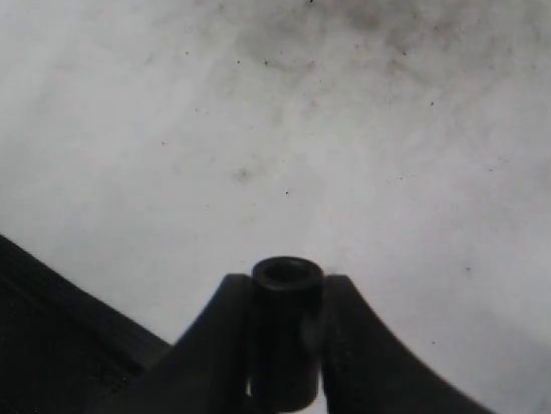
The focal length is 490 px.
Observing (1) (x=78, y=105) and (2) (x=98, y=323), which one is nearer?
(2) (x=98, y=323)

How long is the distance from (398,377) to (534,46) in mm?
290

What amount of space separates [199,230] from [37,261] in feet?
0.419

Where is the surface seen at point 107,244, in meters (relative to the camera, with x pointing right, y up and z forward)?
(-0.119, -0.026, 0.357)

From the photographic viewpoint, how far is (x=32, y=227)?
0.376 meters

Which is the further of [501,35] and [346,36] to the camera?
[346,36]

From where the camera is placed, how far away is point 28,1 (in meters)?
0.406

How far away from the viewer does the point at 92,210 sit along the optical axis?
364mm

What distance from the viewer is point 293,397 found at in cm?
11.4

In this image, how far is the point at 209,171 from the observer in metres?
0.344

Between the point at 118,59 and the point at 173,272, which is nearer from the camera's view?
the point at 173,272

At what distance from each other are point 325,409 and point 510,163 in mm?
184

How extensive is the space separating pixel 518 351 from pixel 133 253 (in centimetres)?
25.0

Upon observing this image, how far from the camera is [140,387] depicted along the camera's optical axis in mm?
74

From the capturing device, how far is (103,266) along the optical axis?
1.168 feet

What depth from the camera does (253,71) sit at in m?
0.345

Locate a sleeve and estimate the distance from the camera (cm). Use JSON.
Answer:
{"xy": [286, 341], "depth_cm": 10.9}

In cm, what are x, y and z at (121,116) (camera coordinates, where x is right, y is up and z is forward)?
(-11.4, 6.8, 36.8)
